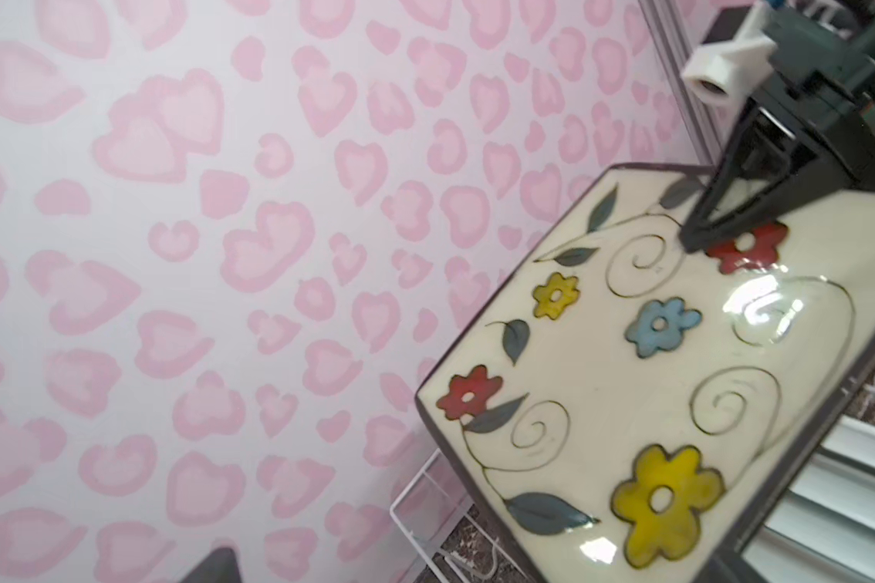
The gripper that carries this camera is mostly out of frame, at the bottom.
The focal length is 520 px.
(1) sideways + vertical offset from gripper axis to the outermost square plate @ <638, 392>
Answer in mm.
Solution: 79 mm right / 58 mm down
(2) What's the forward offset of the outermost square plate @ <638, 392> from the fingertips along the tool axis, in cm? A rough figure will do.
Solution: around 12 cm
